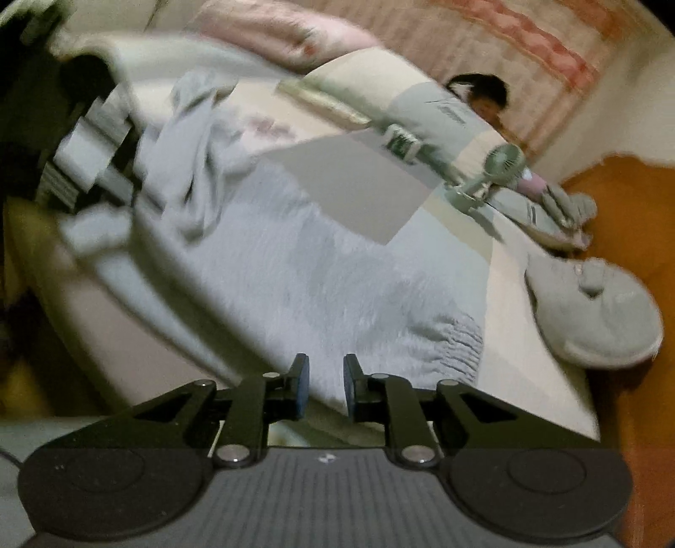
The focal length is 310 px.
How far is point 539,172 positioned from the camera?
1.99 meters

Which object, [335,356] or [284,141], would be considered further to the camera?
[284,141]

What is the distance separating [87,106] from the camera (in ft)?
0.44

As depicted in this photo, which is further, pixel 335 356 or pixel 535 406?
pixel 535 406

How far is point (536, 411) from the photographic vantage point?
1.016ft

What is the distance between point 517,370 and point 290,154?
1.546ft

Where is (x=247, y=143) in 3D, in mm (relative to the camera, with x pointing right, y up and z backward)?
(-127, 235, -450)

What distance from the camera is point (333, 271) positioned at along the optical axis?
30.1 centimetres

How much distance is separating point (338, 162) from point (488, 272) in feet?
1.08

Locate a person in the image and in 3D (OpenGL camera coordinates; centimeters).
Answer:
(481,90), at (71.2, 93.0, -110.9)

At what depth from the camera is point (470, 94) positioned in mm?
1144

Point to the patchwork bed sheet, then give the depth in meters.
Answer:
(358, 189), 0.484 meters

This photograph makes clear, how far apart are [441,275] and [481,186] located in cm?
35.8

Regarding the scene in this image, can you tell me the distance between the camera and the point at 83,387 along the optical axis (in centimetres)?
15.1

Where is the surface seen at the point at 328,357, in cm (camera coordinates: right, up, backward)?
(0.1, -5.1, -24.0)

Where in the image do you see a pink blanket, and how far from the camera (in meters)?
(274, 33), 0.915 meters

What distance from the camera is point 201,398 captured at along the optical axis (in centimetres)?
7.7

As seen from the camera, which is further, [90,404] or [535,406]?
[535,406]

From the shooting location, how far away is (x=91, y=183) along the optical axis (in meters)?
0.17

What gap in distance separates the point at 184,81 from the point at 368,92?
1.680 ft
